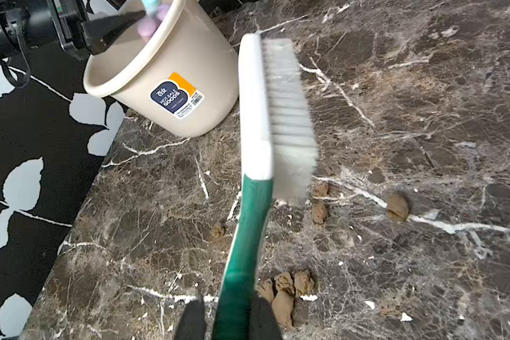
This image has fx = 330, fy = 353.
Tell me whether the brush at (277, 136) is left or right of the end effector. Right, that's it.
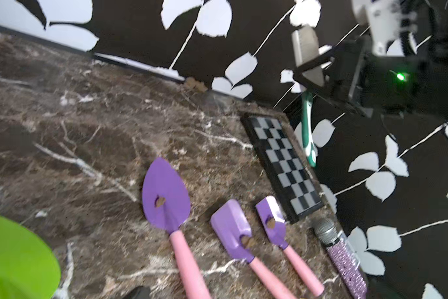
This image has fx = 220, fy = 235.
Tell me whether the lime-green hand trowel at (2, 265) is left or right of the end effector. Left, that's it.
